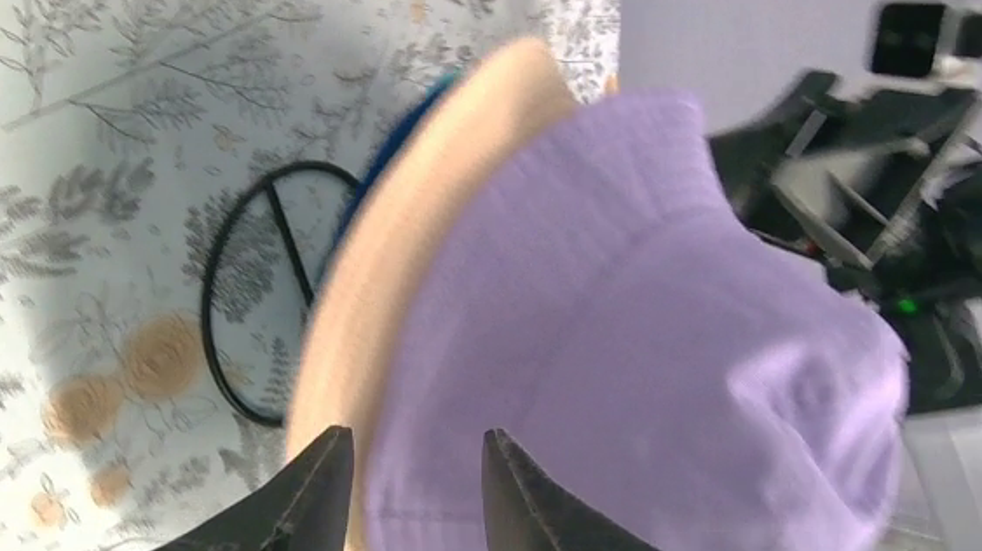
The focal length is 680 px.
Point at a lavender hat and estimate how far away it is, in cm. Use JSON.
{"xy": [597, 312], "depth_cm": 21.9}
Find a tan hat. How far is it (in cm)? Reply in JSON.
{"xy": [517, 95], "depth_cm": 23.9}
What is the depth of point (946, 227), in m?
0.390
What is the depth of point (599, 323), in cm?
21.7
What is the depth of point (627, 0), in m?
0.720
